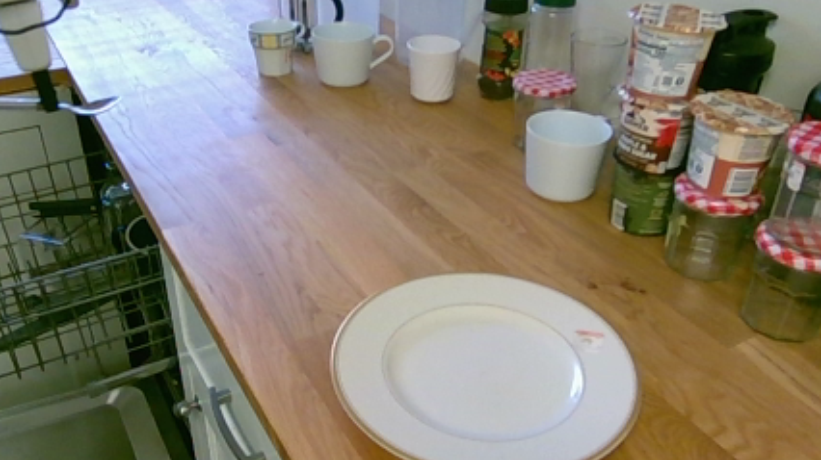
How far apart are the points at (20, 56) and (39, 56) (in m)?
0.020
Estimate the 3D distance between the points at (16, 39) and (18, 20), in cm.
2.2
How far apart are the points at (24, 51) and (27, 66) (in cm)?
1.9
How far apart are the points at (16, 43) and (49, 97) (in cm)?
14.5
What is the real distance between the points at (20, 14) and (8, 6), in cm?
1.5
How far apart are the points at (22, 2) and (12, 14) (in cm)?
1.8
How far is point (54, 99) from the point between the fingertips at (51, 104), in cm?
1.8
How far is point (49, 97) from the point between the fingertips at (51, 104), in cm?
2.1
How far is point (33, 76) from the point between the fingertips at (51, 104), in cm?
5.7
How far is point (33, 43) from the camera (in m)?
0.844
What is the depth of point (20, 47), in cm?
84.0
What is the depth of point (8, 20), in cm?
82.4
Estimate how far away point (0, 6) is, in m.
0.824
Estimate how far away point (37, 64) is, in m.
0.859
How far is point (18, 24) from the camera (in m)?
0.828
